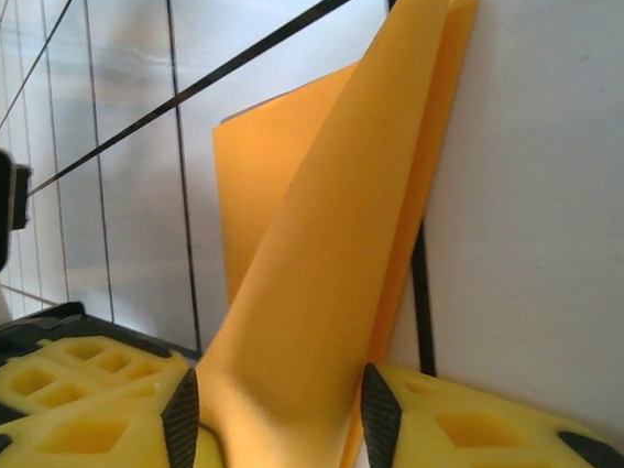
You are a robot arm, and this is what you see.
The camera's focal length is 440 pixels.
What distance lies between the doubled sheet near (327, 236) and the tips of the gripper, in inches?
1.4 in
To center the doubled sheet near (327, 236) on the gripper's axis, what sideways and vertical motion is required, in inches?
right: 0.3 in / up: 1.3 in
